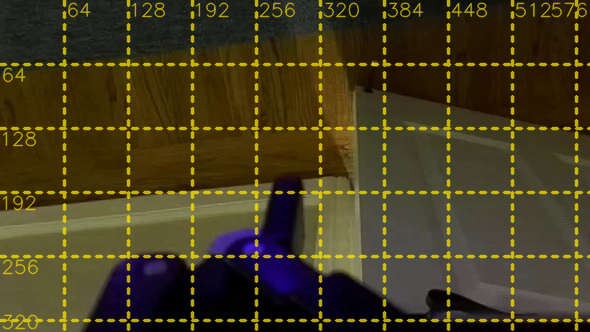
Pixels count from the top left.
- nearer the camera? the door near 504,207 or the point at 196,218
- the door near 504,207
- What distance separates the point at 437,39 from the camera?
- approx. 1.32 m
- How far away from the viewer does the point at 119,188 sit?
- approx. 1.60 m
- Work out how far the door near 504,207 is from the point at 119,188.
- approx. 1.11 m
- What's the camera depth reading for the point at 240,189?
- approx. 1.55 m
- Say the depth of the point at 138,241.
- approx. 1.43 m
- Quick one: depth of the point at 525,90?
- approx. 1.34 m
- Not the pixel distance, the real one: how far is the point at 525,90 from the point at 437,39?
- approx. 0.27 m
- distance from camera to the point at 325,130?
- approx. 1.46 m
